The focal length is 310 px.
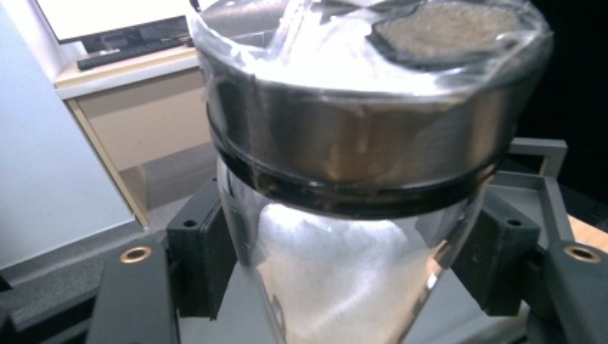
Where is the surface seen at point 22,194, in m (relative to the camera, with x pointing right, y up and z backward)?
(-1.075, -0.082, -1.178)

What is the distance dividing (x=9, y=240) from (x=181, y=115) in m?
0.84

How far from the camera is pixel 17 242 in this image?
1.26m

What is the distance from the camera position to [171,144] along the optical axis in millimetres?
1314

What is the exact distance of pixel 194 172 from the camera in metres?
1.75

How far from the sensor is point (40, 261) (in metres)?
1.31

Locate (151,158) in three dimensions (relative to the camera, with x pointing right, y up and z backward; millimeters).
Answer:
(-646, 60, -1310)

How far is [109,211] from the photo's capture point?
1.35m

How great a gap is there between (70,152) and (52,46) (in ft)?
1.33

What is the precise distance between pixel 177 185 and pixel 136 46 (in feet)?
2.31

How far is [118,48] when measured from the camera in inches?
53.95

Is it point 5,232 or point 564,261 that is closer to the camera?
point 564,261

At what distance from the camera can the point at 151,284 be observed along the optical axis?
60 millimetres

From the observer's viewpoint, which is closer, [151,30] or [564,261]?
[564,261]

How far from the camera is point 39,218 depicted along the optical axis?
4.089 feet

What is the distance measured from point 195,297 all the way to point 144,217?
1537 millimetres

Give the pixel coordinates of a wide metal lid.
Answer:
[359, 135]

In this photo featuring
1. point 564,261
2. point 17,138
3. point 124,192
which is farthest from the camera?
point 124,192
